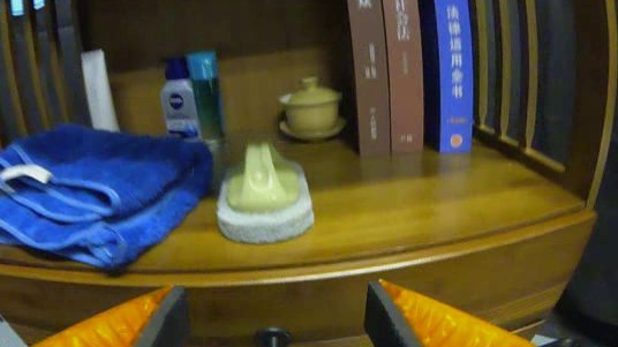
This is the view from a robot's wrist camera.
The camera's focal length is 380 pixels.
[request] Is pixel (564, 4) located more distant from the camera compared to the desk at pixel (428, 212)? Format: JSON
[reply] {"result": true}
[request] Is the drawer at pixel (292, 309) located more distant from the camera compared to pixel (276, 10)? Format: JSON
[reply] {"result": false}
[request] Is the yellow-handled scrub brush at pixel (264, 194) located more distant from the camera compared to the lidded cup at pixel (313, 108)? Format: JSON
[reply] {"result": false}
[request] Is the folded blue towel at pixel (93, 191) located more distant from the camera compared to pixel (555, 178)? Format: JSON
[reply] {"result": false}
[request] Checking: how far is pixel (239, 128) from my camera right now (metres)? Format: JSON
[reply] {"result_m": 0.555}
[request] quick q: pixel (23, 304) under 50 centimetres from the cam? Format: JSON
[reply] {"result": true}
